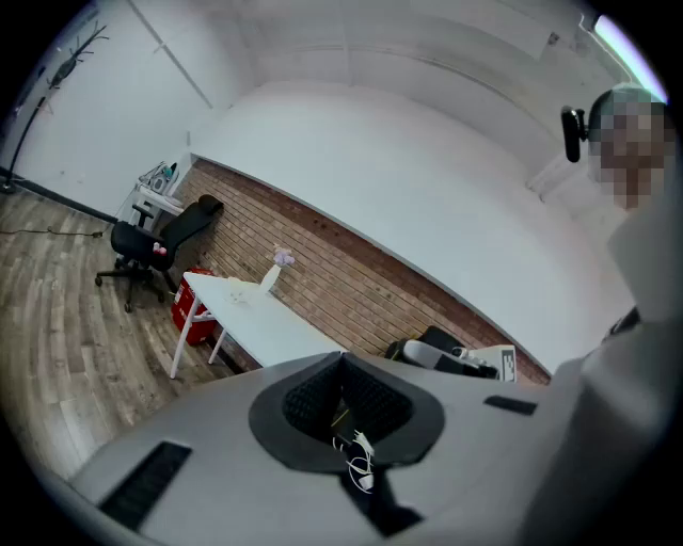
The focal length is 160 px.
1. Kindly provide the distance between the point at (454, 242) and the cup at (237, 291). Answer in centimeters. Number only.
123.9
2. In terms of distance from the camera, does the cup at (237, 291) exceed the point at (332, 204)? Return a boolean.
False
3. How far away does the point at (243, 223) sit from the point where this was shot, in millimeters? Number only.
1267
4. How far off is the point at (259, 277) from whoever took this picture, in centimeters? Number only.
116.7
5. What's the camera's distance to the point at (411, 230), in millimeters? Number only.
948
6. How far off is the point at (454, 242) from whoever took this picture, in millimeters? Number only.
901
